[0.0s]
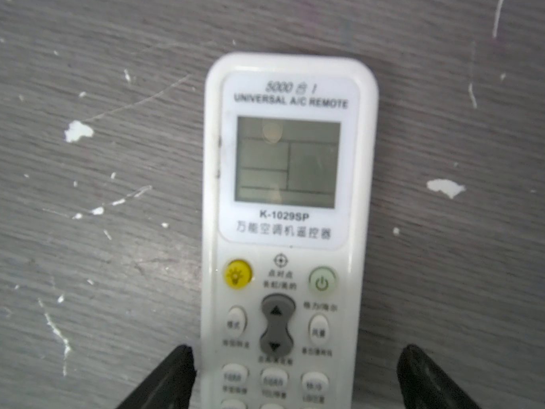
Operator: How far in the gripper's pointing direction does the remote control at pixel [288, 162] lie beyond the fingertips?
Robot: 1 centimetre more.
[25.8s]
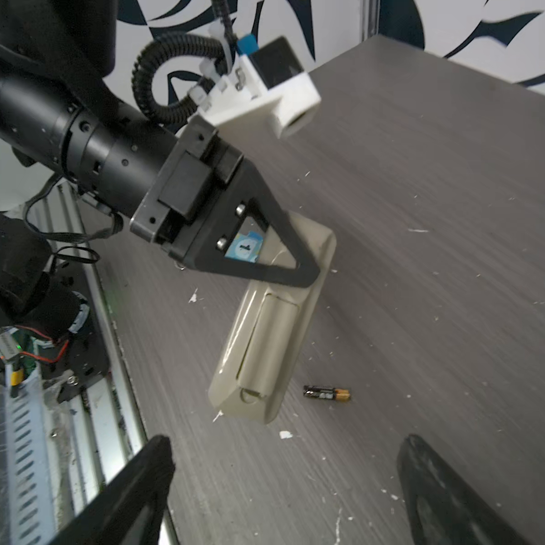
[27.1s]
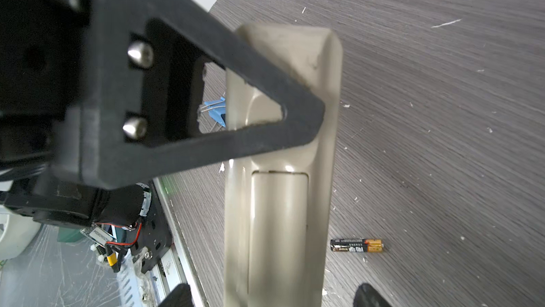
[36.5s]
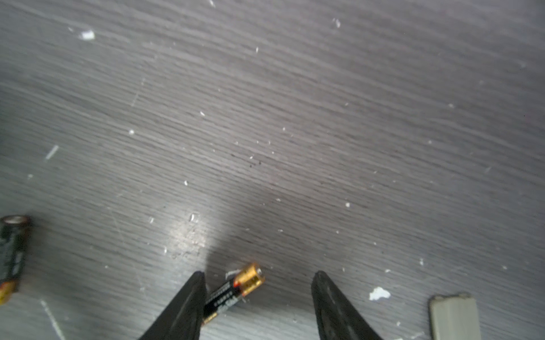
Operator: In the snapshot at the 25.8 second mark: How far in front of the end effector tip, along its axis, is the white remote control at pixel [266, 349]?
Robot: I'd say 9 centimetres.
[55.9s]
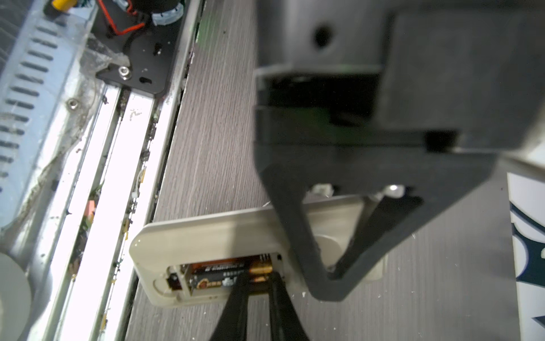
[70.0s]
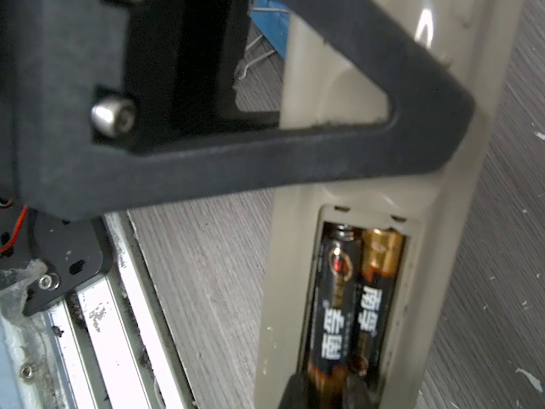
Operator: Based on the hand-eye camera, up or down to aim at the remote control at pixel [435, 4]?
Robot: Up, in the image.
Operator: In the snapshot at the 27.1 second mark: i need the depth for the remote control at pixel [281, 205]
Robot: 10 centimetres, roughly.
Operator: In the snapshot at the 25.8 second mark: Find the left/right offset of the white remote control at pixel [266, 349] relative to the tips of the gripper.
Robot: 1 centimetre left, more or less.
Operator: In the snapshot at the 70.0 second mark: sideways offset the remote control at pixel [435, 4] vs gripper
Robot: 2 centimetres right, approximately.
